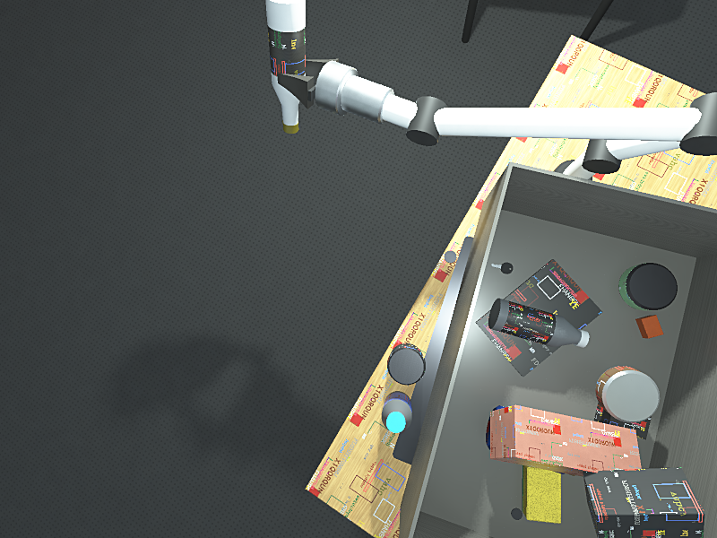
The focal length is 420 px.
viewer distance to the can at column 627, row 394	66.6 cm.
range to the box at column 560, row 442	60.4 cm.
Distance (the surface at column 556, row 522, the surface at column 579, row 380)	24.3 cm.
